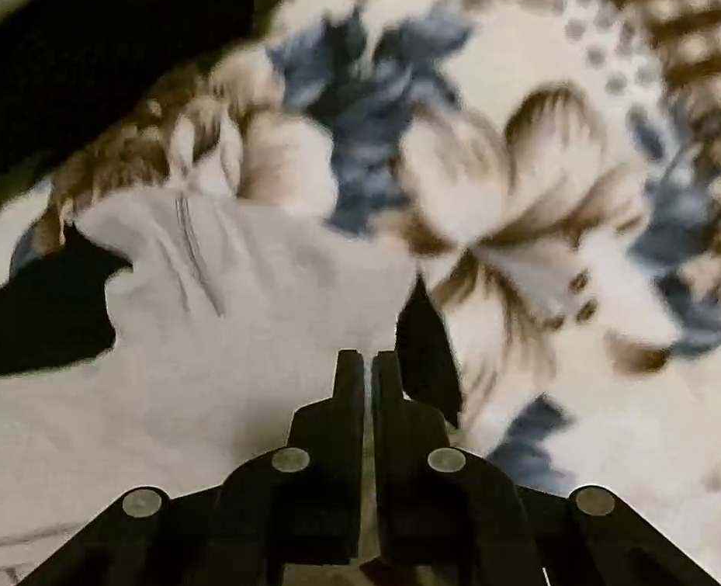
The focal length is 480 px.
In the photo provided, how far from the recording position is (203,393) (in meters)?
0.230

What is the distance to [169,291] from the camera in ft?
0.783

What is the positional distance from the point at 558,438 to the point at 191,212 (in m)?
0.212

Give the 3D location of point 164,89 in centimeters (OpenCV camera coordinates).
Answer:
(-12.2, -12.3, 25.9)

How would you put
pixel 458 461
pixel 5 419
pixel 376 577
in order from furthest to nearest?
pixel 5 419
pixel 376 577
pixel 458 461

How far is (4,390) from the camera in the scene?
0.260 meters

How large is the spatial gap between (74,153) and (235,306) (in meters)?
0.168

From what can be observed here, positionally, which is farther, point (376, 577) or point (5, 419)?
point (5, 419)

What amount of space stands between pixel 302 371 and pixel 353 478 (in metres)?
0.142

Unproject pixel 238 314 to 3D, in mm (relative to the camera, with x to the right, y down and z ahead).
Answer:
(-59, 11, 229)

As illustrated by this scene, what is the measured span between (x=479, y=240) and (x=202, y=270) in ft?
0.448

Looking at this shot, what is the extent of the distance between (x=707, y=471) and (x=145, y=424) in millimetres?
289

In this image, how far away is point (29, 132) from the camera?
0.252 m

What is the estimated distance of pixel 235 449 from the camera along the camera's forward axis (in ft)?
0.728

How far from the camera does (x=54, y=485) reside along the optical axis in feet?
0.798

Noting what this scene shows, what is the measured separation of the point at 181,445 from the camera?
0.229 meters

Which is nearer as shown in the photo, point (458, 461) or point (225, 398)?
point (458, 461)

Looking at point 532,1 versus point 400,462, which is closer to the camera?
point 400,462

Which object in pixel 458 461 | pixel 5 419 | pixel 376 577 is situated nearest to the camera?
pixel 458 461

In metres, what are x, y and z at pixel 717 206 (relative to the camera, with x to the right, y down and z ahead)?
(0.182, -0.038, 0.192)

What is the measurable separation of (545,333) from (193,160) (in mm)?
203

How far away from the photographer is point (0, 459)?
255 mm

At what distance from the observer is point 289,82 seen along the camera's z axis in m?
0.244
